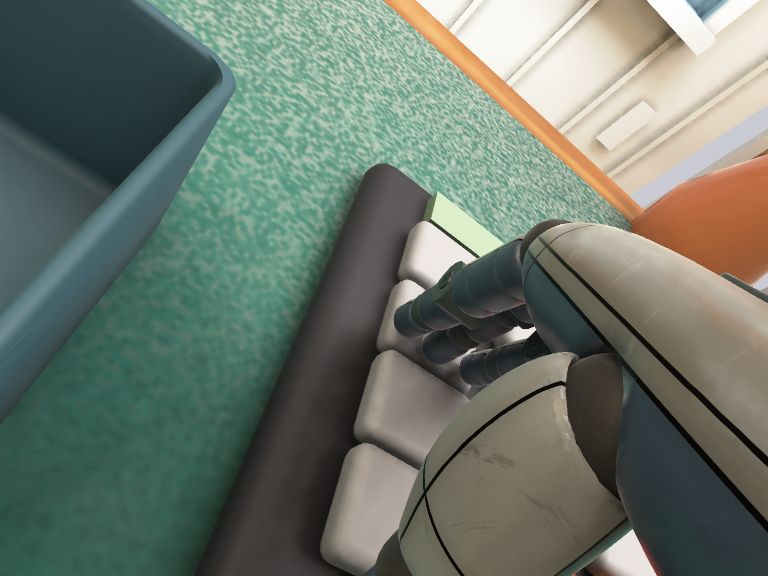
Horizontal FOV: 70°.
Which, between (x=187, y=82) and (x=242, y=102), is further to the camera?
(x=242, y=102)

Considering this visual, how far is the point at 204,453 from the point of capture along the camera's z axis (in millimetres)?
179

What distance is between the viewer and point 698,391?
0.064m

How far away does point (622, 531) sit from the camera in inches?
3.10

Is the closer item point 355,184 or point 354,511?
point 354,511

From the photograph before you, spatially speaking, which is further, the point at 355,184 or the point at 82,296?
the point at 355,184

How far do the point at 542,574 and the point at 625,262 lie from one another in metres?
0.052

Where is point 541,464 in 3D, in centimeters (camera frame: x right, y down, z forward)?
(2.2, 2.5, 7.7)

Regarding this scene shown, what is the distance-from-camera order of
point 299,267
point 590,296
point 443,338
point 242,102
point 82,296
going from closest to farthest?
point 590,296
point 82,296
point 443,338
point 299,267
point 242,102

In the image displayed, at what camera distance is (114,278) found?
7.12 inches

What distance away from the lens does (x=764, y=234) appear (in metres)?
0.434

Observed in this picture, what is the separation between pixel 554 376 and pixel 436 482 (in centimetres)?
2.6

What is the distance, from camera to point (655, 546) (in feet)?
0.207

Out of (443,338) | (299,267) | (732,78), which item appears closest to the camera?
(443,338)

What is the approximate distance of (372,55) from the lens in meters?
0.377

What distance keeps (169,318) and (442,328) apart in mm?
97

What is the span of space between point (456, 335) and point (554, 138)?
0.387 metres

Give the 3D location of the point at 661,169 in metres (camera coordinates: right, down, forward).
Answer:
(1.088, -0.464, 2.133)

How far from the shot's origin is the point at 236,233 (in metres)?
0.231

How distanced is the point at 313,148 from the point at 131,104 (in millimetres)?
123

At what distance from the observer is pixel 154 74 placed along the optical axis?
0.543ft

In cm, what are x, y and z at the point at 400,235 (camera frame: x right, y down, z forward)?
(0.8, -2.6, 26.5)

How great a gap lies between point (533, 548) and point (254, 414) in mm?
136
